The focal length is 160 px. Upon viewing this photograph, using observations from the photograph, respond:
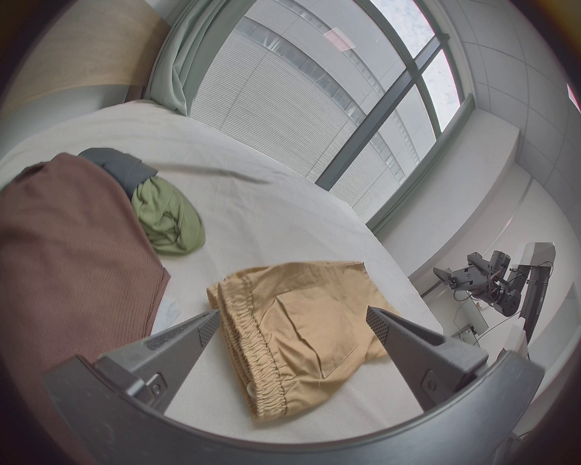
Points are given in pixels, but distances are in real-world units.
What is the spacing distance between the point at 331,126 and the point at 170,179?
1.297 meters

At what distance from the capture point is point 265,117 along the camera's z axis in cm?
92.8

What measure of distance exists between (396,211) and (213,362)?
7.259ft

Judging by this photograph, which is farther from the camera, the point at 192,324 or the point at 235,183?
the point at 235,183

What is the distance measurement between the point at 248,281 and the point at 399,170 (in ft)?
6.972

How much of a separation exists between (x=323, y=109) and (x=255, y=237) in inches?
48.75

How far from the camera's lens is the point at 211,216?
0.277 meters

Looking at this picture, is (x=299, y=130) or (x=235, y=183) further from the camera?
(x=299, y=130)

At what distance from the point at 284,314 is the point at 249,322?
56 mm

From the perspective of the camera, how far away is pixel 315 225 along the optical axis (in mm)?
554

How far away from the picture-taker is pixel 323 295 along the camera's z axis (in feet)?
0.912

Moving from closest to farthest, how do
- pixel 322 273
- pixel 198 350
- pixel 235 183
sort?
pixel 198 350
pixel 322 273
pixel 235 183

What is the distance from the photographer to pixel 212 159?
447 mm

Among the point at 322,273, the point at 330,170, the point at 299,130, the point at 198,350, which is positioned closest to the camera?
the point at 198,350

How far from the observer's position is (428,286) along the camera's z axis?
70.55 inches

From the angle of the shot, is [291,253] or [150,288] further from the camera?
[291,253]

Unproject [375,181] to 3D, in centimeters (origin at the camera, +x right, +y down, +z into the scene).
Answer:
(96.5, -58.5, 159.6)

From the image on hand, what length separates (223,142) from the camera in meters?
0.681

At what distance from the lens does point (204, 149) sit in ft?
1.545

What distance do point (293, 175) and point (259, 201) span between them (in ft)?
2.233

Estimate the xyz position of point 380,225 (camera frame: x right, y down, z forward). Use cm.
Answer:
(117.8, -9.4, 188.1)

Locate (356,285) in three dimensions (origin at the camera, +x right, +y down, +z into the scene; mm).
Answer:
(183, 145, 403)

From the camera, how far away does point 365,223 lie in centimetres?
197.5
